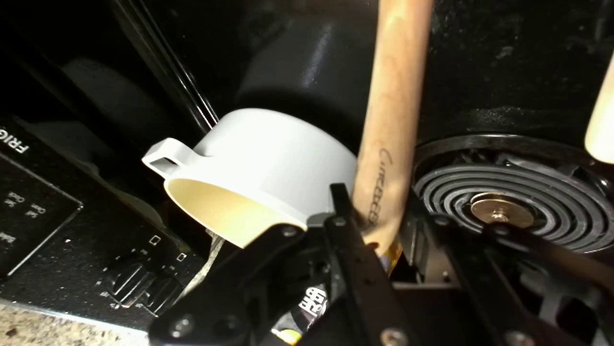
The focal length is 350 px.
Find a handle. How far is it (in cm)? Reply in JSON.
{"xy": [404, 18], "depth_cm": 12.8}
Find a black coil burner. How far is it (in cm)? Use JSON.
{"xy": [485, 185], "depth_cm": 34.8}
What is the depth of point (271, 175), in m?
0.325
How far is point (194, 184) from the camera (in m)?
0.432
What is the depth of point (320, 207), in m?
0.329
